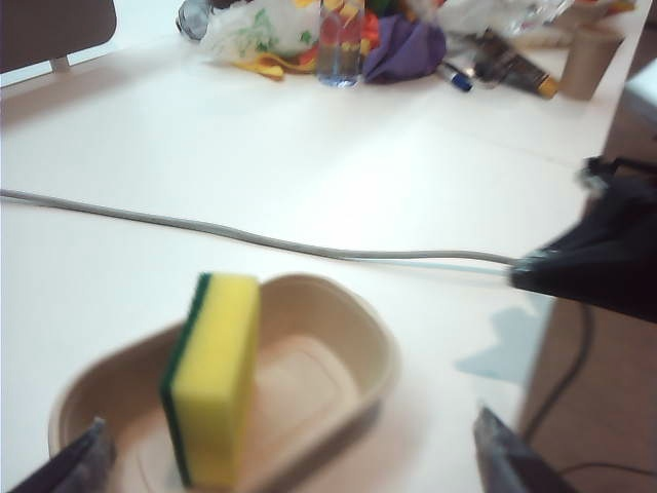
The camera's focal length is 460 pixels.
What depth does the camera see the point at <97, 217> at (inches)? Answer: 17.0
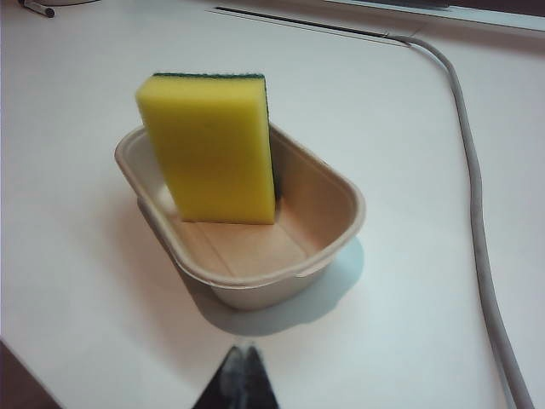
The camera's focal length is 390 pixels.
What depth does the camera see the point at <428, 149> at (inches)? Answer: 13.6
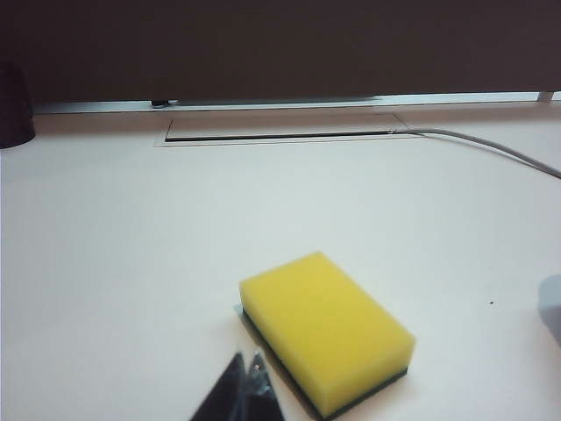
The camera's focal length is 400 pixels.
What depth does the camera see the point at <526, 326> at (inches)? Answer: 11.7
